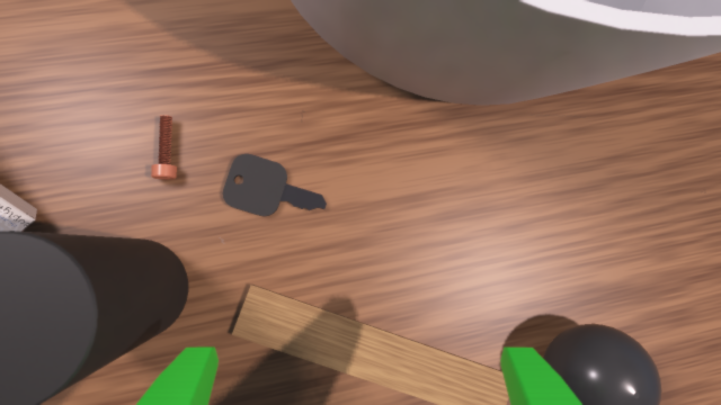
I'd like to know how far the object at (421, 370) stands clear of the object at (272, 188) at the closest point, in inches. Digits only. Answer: 1.1
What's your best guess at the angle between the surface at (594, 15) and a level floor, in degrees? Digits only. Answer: 1
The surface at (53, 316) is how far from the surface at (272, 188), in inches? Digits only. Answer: 4.0
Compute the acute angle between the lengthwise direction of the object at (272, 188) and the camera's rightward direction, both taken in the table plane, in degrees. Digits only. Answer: 17
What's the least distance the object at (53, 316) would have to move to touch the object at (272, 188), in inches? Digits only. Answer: 1.1
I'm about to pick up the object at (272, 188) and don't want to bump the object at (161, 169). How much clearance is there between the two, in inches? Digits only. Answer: 0.8
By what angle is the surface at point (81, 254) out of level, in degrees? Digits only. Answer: 90
